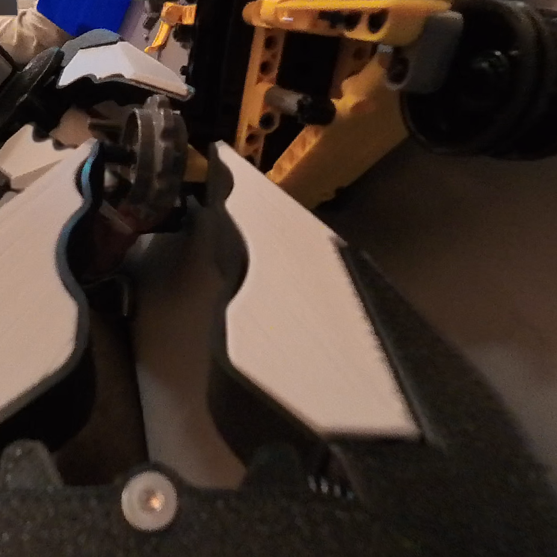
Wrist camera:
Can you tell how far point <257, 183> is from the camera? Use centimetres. Approximately 11.3cm
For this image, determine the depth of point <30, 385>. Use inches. Approximately 2.5in
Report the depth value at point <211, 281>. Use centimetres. Approximately 26.5cm
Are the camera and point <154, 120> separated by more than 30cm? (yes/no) No
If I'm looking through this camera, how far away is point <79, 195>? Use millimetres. Approximately 99mm
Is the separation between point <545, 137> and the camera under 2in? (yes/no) No
